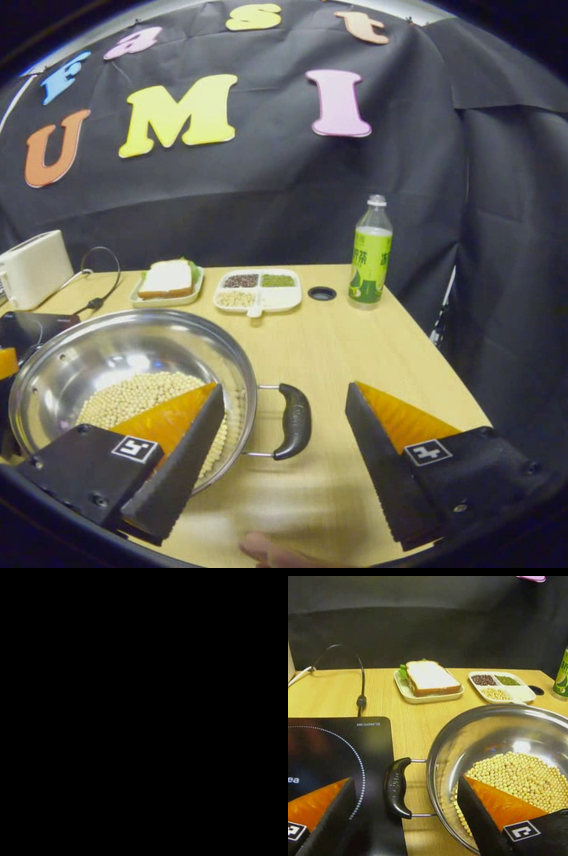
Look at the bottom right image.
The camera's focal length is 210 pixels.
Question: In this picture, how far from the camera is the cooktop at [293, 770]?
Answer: From the lens, the cooktop at [293, 770] is about 186 mm away.

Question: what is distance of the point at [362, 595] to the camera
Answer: The distance between the lens and the point at [362, 595] is 477 mm.

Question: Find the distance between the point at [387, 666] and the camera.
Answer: Seen from the camera, the point at [387, 666] lies at a depth of 630 mm.

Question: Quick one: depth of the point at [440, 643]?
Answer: From the viewpoint of this photo, the point at [440, 643] is 629 mm away.

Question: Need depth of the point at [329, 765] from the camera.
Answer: The point at [329, 765] sits 208 mm from the camera.

